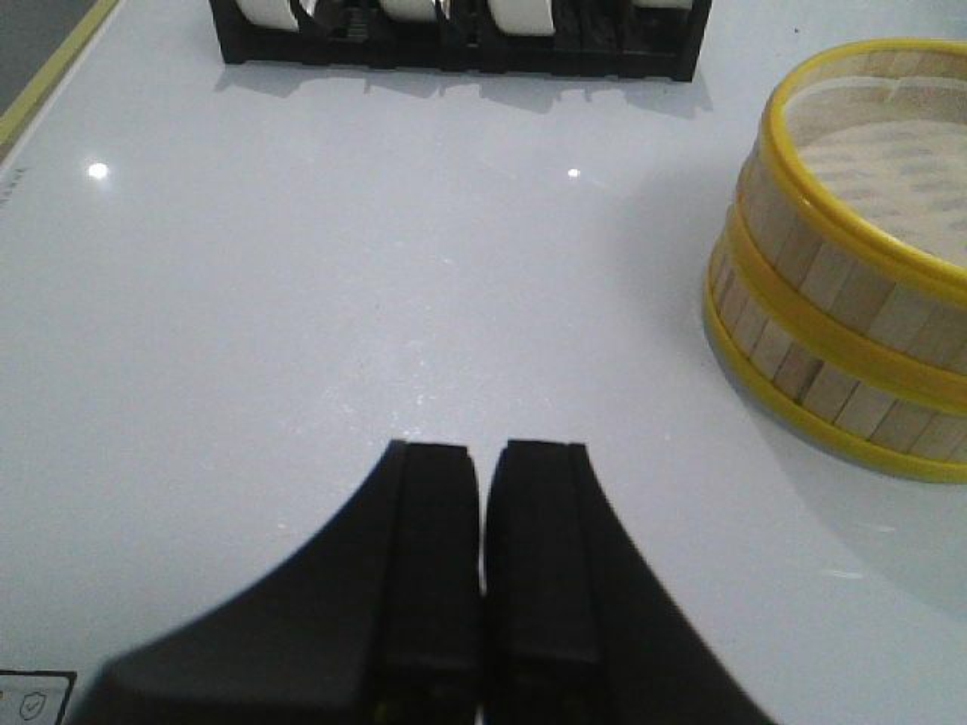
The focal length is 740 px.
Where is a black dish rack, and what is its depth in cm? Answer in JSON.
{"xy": [620, 38], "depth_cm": 63.2}
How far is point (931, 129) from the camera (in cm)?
43.5
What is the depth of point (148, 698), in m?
0.060
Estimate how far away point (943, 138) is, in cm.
43.0
